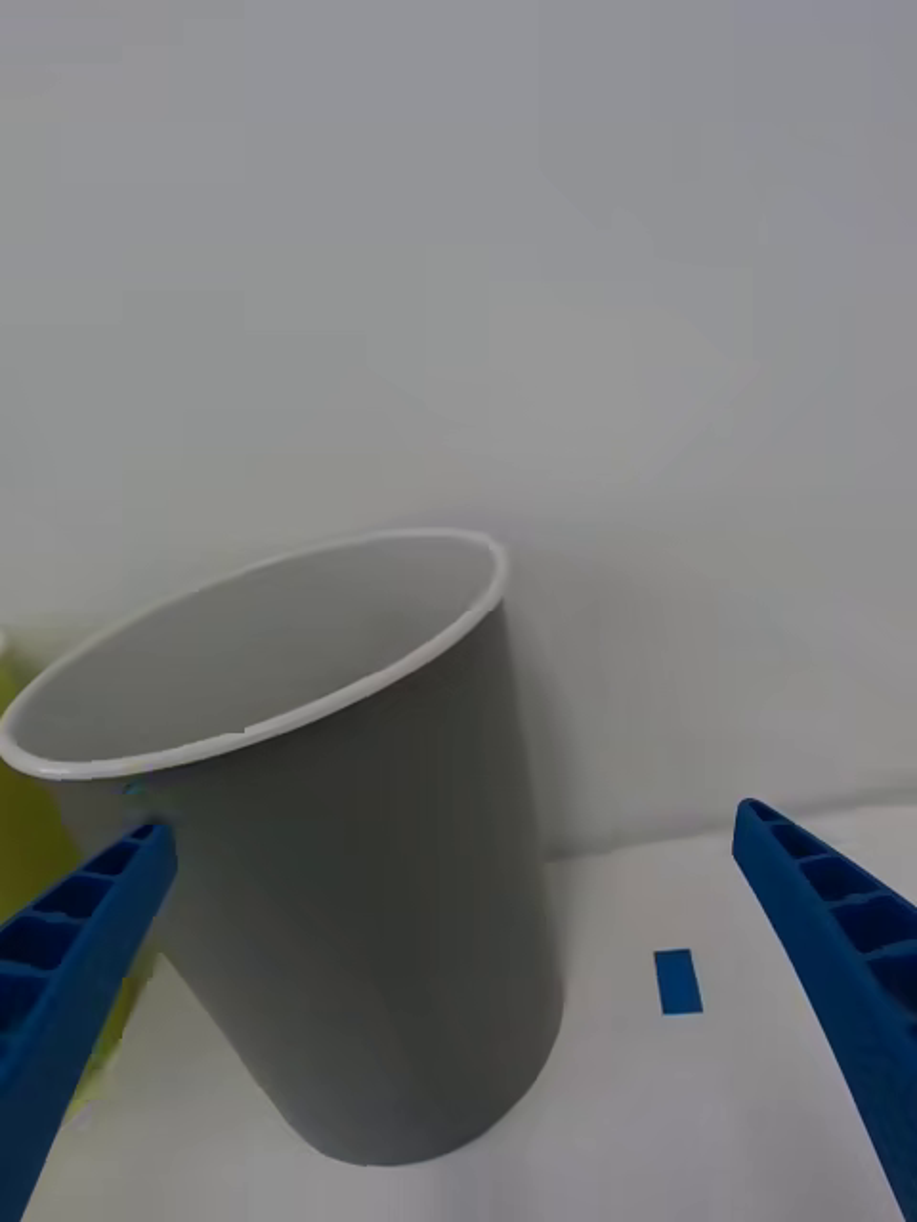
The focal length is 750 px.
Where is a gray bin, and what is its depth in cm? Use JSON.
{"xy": [363, 879], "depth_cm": 25.2}
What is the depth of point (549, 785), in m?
0.460
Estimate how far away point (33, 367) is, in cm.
37.1
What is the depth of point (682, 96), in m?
0.305
